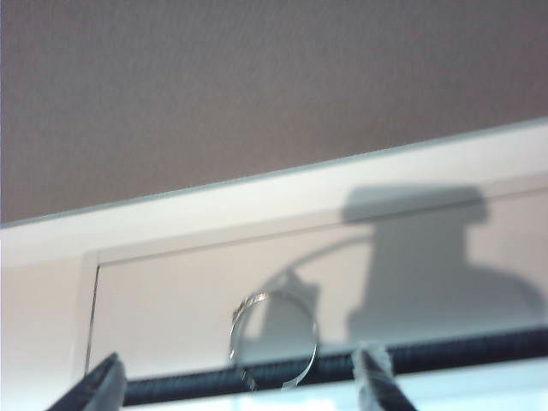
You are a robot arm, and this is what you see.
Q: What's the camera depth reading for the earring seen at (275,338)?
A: Looks like 248 mm.
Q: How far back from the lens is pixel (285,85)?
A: 181 mm from the camera.
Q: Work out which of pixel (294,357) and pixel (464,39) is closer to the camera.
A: Should be pixel (464,39).
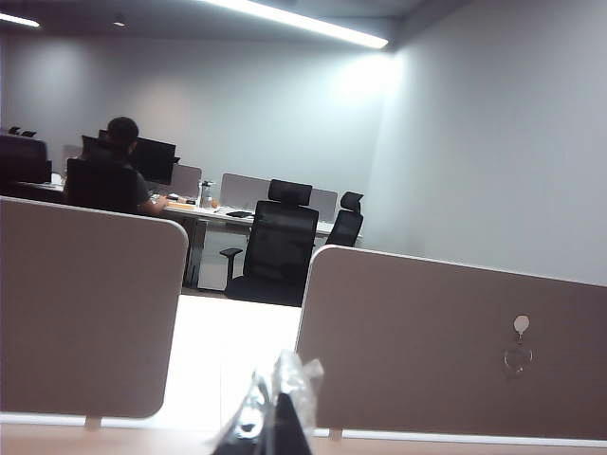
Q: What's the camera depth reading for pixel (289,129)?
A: Looks like 4841 mm.
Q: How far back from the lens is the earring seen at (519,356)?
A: 805 mm from the camera.
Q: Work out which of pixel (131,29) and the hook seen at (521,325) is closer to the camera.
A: Should be the hook seen at (521,325).
